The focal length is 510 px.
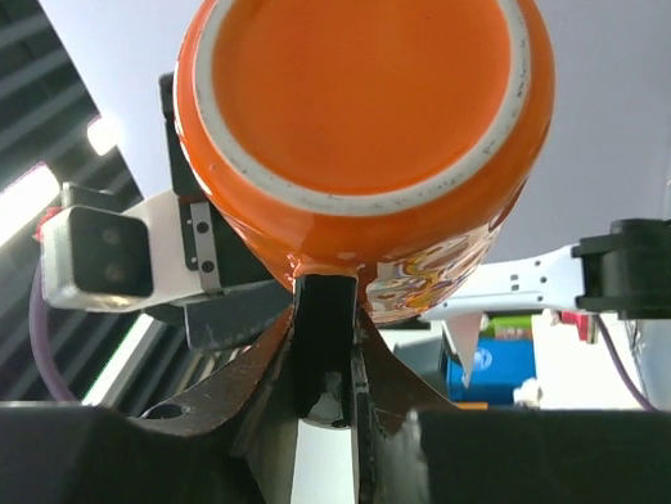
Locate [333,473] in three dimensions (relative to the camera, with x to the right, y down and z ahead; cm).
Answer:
(-1.1, 133.0, 301.2)

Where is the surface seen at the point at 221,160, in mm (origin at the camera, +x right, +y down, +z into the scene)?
(-22, -18, 100)

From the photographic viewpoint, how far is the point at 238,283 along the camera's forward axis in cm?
24.3

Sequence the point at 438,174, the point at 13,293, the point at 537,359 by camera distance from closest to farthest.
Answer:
the point at 438,174 < the point at 13,293 < the point at 537,359

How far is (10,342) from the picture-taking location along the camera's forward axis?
209.4 centimetres

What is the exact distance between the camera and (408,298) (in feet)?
0.477

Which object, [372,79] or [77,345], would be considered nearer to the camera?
[372,79]

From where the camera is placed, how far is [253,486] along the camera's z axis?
7.1 centimetres

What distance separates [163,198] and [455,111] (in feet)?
0.622

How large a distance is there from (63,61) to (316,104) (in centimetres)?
283.1

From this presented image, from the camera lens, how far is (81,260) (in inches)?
8.71

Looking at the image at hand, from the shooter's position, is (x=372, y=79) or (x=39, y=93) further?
(x=39, y=93)

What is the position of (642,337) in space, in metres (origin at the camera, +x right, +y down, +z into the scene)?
(0.562, 0.157, 0.907)

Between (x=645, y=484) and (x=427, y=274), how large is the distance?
92 mm

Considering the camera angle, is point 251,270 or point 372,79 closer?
point 372,79

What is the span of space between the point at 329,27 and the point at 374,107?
0.82 inches

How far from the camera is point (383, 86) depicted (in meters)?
0.103

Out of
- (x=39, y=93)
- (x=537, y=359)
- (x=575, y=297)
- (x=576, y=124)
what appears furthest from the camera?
(x=537, y=359)

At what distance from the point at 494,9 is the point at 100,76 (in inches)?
33.63

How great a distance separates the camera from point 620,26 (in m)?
0.585

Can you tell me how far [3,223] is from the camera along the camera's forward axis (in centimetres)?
196.0

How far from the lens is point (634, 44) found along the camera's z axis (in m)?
0.594

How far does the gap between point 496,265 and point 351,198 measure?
45.0cm
